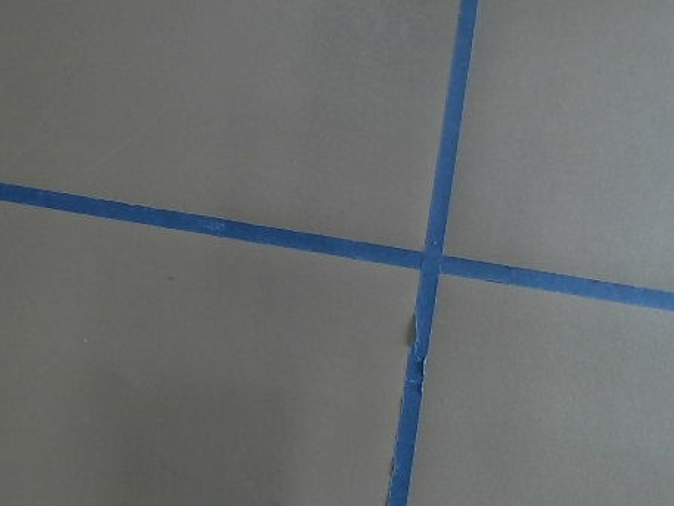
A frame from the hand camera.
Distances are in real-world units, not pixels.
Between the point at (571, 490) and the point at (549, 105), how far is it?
211 millimetres
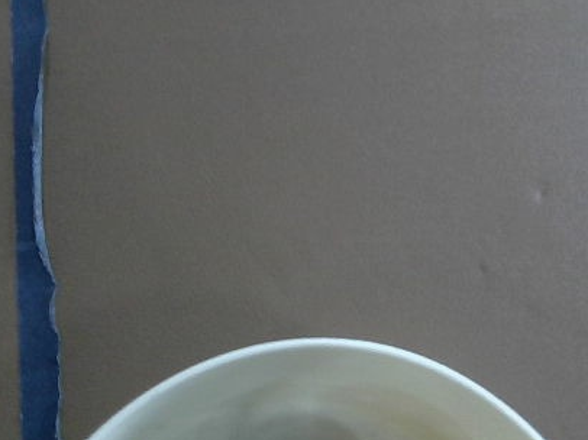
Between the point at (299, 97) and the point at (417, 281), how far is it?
63 millimetres
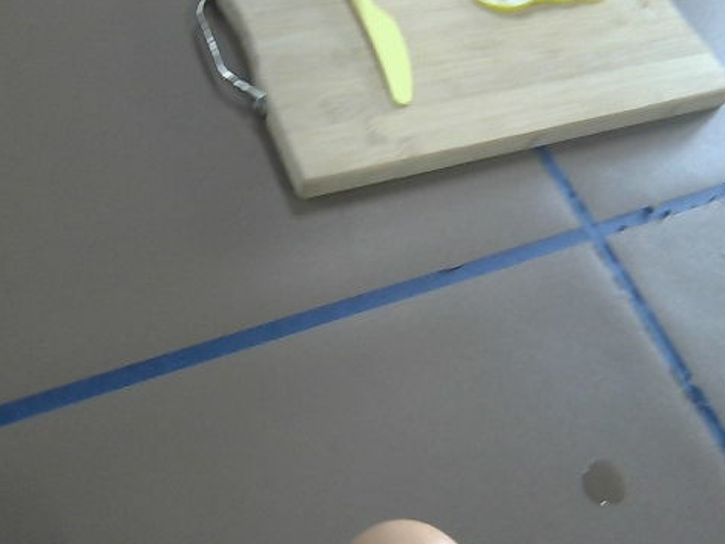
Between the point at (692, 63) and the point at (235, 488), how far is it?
427 millimetres
